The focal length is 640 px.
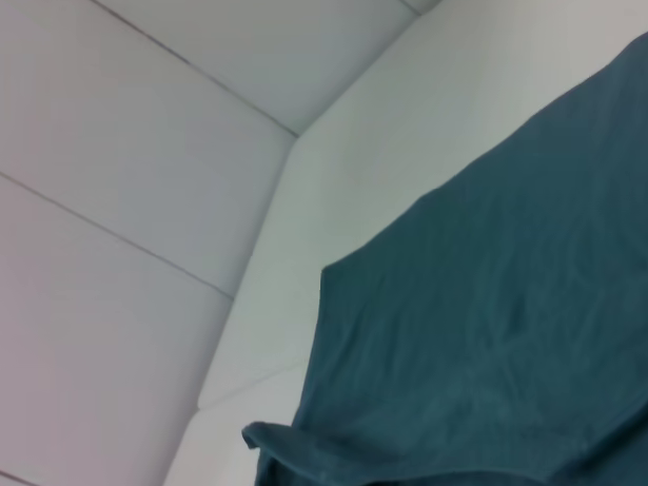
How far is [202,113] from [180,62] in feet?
0.315

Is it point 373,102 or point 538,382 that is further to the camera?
point 373,102

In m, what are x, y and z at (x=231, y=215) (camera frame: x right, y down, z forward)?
(-0.165, -0.049, 1.137)

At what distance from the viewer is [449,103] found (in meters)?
0.735

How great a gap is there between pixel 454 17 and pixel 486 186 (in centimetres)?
38.9

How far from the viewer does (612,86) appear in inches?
19.38

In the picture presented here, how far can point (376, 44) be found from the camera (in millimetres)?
1056

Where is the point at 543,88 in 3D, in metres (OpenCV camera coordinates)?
(0.198, -0.140, 0.579)

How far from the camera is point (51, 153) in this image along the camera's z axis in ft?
3.250

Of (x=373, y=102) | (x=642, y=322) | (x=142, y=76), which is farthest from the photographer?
(x=142, y=76)

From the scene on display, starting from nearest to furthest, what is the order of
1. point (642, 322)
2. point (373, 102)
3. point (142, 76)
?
point (642, 322) < point (373, 102) < point (142, 76)

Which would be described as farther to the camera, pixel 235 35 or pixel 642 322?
pixel 235 35

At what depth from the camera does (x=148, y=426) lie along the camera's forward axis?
94.9 cm

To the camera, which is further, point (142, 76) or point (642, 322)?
point (142, 76)

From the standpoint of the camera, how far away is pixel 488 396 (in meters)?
0.433

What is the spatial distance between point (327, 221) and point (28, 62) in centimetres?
54.3

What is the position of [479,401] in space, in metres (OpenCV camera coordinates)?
(0.107, 0.108, 0.439)

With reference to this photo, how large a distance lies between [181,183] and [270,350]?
40.8cm

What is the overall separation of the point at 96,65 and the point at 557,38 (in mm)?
759

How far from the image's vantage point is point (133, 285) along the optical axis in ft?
3.291

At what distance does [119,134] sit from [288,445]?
0.677 metres

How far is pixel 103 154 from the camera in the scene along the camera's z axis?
40.75 inches

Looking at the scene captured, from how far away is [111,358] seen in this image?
951 mm
